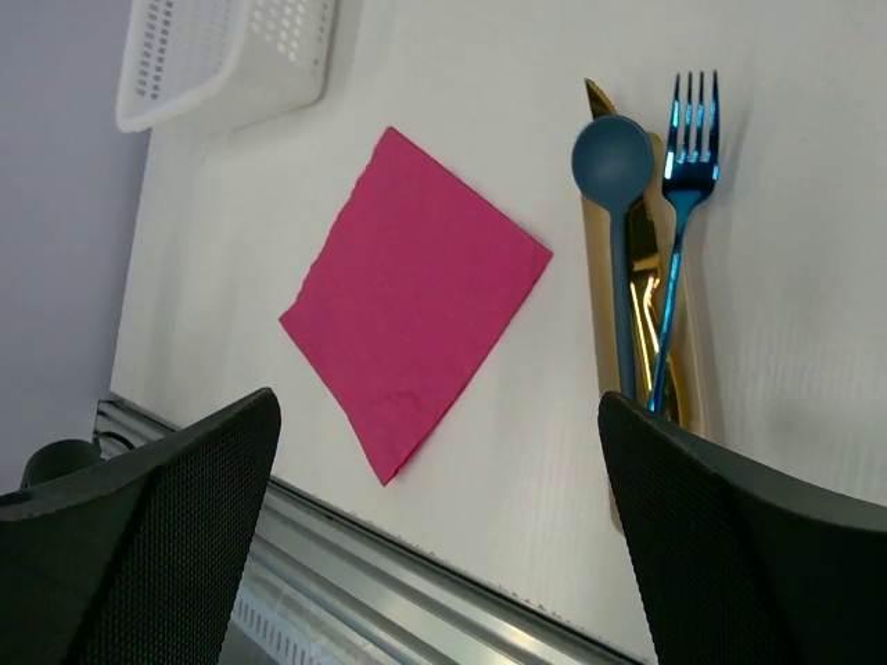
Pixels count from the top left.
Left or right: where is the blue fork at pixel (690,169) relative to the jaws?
Right.
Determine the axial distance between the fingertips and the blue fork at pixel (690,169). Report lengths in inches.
5.4 in.
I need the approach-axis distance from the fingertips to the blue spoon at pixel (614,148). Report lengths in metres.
0.157 m.
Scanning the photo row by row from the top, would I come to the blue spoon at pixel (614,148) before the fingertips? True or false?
True.
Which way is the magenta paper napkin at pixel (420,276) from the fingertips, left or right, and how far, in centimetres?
1.6 cm to the left.
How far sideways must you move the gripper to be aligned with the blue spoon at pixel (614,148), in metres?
0.085 m to the right.
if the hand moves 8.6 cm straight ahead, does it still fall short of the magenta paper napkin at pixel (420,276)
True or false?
True.
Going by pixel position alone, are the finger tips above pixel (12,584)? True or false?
True.
